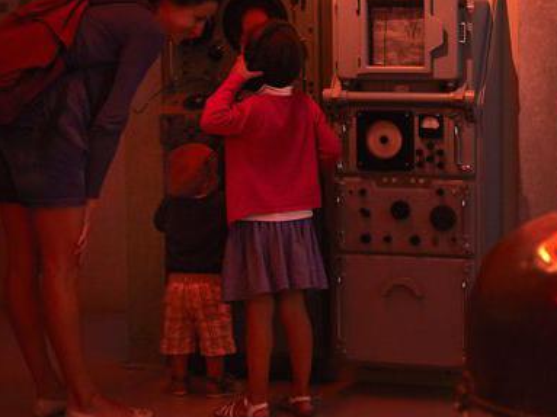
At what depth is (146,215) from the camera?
664 centimetres

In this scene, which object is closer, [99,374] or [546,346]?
[546,346]

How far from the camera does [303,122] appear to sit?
582cm

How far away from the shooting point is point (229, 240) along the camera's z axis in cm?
582

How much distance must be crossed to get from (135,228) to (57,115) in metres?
1.30

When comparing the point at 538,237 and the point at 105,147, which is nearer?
the point at 538,237

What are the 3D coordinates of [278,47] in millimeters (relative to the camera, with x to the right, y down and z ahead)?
(0, -591, 5668)

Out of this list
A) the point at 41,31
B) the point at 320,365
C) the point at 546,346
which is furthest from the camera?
the point at 320,365

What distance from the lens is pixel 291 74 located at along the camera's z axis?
18.8 ft

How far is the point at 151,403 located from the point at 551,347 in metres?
3.18

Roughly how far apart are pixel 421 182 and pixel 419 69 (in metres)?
0.45

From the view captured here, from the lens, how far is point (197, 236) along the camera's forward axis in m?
6.04

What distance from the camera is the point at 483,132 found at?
233 inches

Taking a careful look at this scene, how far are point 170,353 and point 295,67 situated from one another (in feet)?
4.21

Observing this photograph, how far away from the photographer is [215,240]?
19.8ft

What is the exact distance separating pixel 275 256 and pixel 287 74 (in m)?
0.67

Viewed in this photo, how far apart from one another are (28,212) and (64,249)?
246 millimetres

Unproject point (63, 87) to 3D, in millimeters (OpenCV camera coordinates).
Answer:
(-753, -422, 5427)

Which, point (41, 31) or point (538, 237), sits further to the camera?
point (41, 31)

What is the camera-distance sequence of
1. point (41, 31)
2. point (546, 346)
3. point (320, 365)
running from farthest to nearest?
point (320, 365)
point (41, 31)
point (546, 346)

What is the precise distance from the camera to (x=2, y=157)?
559 cm

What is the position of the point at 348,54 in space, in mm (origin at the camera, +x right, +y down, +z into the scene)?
(266, -588, 5903)

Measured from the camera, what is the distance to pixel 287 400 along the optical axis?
239 inches
